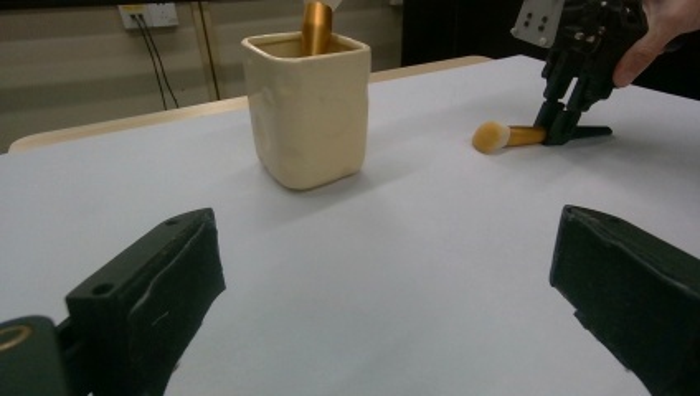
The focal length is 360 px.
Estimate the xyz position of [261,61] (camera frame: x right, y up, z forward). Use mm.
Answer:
(-62, 94, 247)

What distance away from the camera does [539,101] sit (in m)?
0.488

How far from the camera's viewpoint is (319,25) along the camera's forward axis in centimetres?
28.5

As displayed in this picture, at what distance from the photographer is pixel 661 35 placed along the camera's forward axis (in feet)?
0.975

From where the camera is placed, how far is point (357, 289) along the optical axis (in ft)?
0.716

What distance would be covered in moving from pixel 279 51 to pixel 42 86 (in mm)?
1257

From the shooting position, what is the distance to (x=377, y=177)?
0.322m

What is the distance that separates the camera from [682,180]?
32.9 centimetres

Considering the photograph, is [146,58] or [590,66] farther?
[146,58]

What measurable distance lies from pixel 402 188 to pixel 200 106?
0.341m

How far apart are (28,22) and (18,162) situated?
1.068 meters

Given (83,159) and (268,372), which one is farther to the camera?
(83,159)

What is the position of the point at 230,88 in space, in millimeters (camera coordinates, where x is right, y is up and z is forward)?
(-508, 463, 1506)

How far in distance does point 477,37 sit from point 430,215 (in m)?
1.324

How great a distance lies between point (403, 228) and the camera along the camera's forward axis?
265mm

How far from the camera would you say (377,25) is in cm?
178.0

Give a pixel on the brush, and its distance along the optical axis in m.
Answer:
[502, 137], 0.348 m

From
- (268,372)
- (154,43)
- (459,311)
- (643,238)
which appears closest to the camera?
(643,238)
